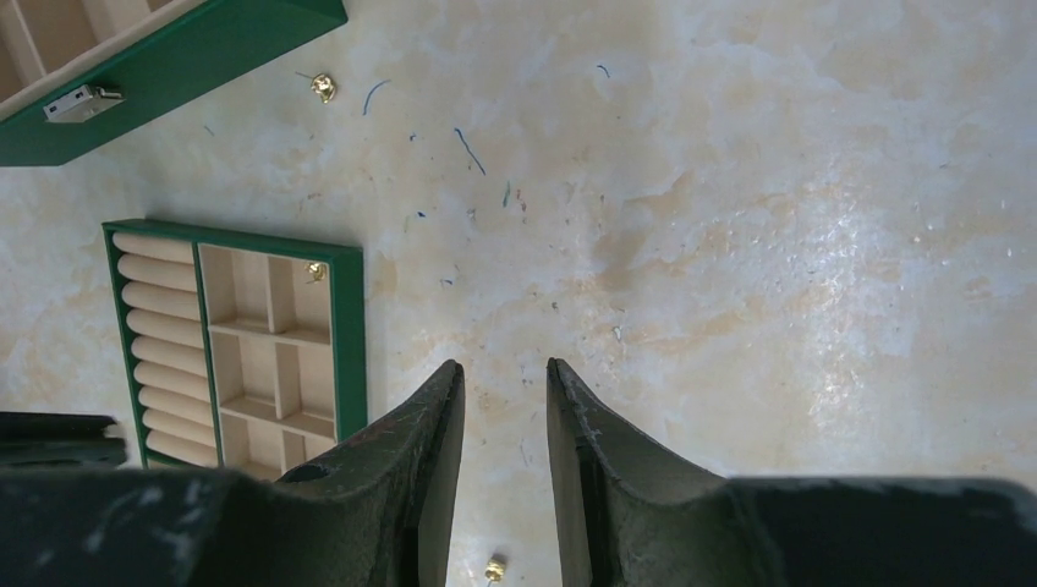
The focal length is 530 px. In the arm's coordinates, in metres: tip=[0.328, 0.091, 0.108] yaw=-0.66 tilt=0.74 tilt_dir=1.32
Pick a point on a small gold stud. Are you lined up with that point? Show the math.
Small gold stud: pixel (322, 86)
Where the gripper would land, going straight down: (579, 302)
Error right in the image ~ -0.125 m
Error up in the image ~ 0.096 m
Image right, in the arm's axes = (cos(yaw), sin(yaw)) = (cos(-0.66), sin(-0.66)) = (0.790, -0.613)
Image up, in the arm's axes = (-sin(yaw), cos(yaw)) = (0.613, 0.790)
Move = error right * image right + error up * image up = -0.125 * (0.790, -0.613) + 0.096 * (0.613, 0.790) = (-0.040, 0.152) m
Goal = tip + move = (0.328, 0.091) + (-0.040, 0.152) = (0.288, 0.243) m
Distance to move = sqrt((-0.040)**2 + 0.152**2) = 0.157 m
Lined up (within 0.02 m)? 0.157 >= 0.02, so no
